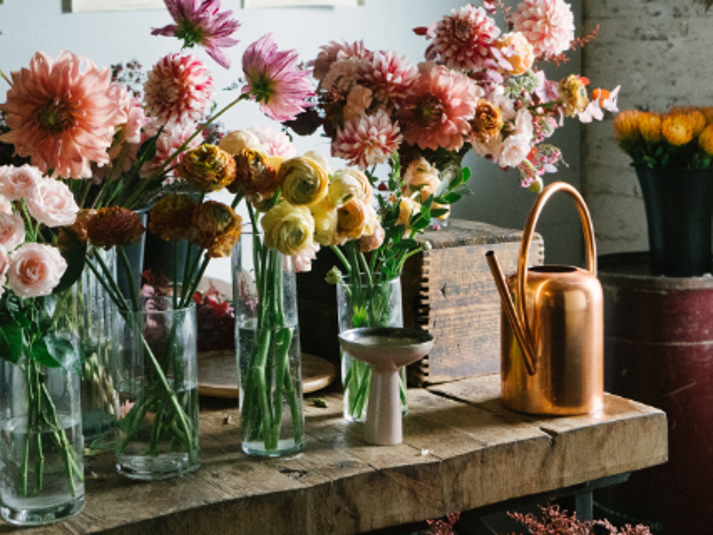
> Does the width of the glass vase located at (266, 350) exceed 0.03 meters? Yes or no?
yes
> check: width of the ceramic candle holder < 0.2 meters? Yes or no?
yes
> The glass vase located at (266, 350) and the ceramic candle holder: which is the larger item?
the glass vase
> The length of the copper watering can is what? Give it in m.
0.28 meters
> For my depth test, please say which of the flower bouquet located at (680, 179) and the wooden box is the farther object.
the flower bouquet
